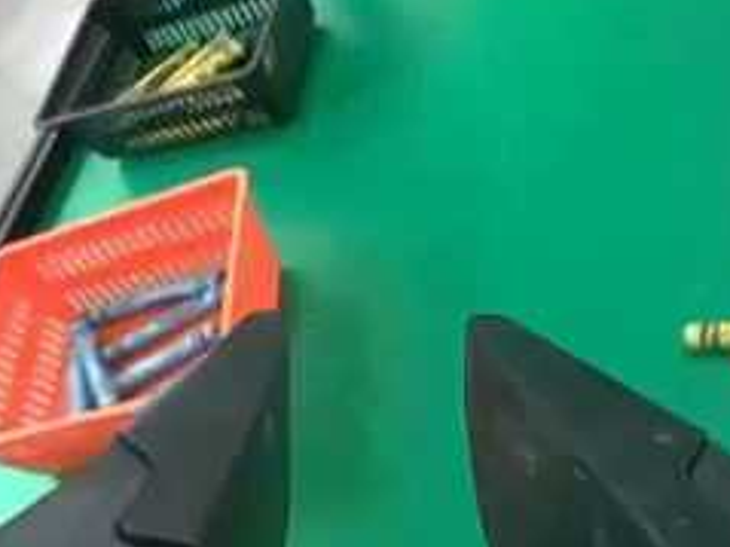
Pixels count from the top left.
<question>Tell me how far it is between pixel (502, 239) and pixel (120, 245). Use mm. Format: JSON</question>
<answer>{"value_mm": 183}</answer>
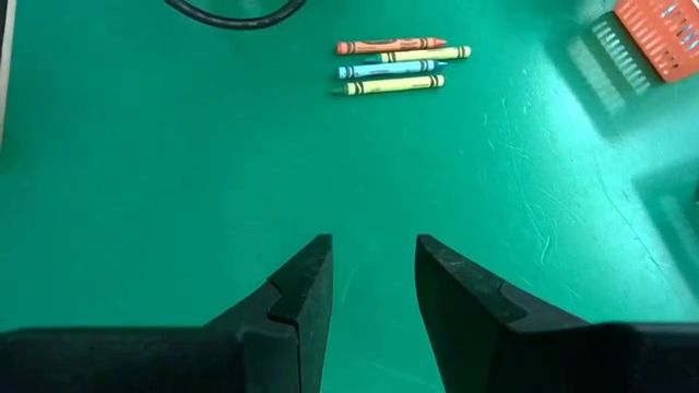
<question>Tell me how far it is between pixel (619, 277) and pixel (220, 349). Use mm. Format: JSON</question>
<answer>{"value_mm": 312}</answer>
